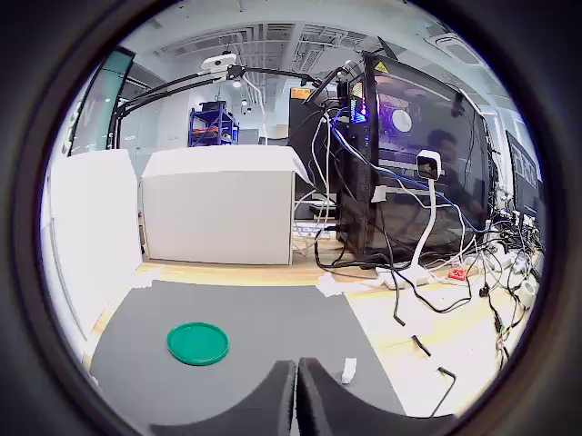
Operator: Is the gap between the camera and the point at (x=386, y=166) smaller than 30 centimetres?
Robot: no
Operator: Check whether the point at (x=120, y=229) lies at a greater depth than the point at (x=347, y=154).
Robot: no
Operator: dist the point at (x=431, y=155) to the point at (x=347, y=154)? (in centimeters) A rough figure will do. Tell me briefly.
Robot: The distance from the point at (x=431, y=155) to the point at (x=347, y=154) is 21 centimetres.
